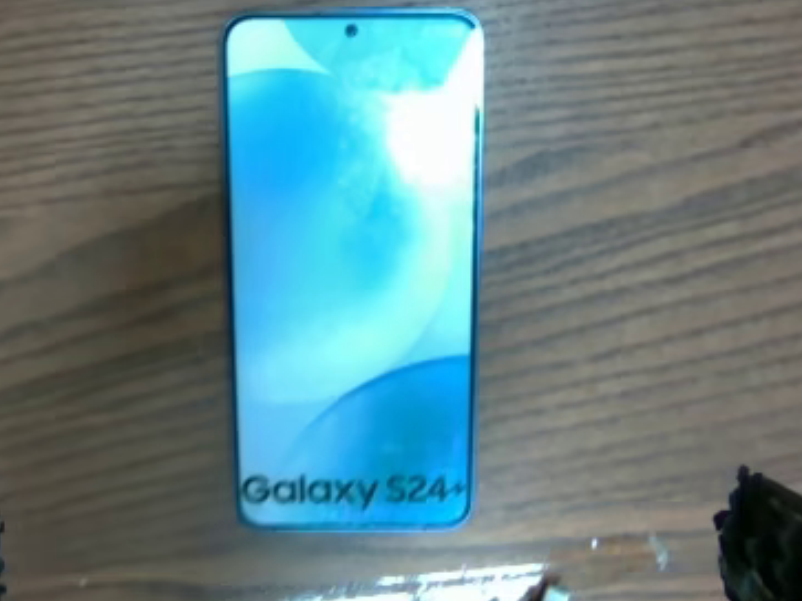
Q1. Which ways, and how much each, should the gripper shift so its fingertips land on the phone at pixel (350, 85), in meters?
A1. Right 0.003 meters; up 0.027 meters; forward 0.138 meters.

